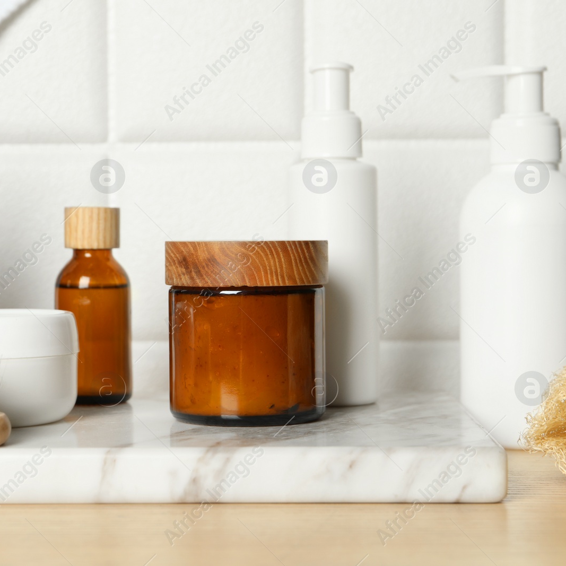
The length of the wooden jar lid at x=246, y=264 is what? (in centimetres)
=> About 7cm, I think.
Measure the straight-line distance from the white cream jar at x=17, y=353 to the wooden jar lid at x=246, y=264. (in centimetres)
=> Just about 11cm.
